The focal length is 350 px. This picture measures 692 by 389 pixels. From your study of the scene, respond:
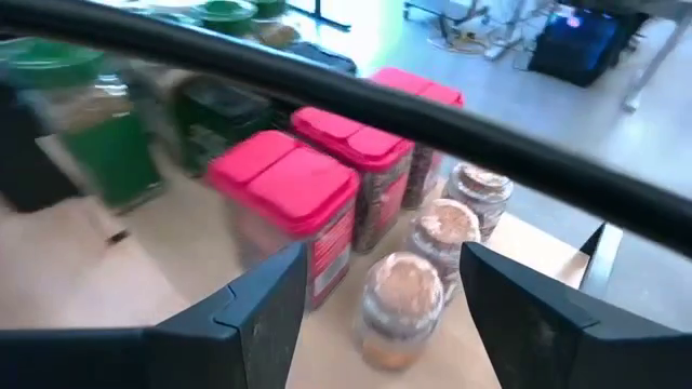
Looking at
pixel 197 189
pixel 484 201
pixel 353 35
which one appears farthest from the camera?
pixel 353 35

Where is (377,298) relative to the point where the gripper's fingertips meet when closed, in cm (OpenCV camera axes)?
(0.1, 2.5, 3.8)

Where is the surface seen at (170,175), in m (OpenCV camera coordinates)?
(-0.142, -0.016, 0.272)

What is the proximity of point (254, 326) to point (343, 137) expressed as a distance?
13.4 cm

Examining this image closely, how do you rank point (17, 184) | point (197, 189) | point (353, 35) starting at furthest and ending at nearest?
point (353, 35), point (17, 184), point (197, 189)

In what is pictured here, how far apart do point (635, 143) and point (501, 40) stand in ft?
4.311

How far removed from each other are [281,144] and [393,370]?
0.132m

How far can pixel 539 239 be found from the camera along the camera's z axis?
0.257 meters

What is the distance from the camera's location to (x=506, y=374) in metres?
0.080

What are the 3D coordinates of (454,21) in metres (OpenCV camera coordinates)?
(0.875, -1.480, 2.948)

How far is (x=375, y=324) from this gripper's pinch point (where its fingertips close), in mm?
57

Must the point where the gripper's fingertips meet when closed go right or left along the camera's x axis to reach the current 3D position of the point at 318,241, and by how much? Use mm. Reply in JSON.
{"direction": "left", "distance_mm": 25}

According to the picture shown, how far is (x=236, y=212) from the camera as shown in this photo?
174 mm

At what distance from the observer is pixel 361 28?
9.809 feet

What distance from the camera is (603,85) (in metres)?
2.565

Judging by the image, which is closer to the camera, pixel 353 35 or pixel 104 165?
pixel 104 165

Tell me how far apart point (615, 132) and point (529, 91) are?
591mm

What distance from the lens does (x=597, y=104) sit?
93.11 inches

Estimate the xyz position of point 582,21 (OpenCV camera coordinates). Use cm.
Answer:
(159.1, -120.4, 238.8)

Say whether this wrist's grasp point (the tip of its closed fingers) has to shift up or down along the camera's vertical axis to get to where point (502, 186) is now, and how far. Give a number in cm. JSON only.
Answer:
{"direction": "up", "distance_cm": 2.4}

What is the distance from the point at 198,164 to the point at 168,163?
4.1cm

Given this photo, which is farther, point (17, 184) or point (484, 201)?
point (17, 184)

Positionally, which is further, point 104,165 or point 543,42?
point 543,42

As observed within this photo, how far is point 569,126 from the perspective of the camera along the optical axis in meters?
2.137

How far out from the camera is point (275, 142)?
180 millimetres

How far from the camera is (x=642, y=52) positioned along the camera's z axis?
8.952ft

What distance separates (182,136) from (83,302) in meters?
0.240
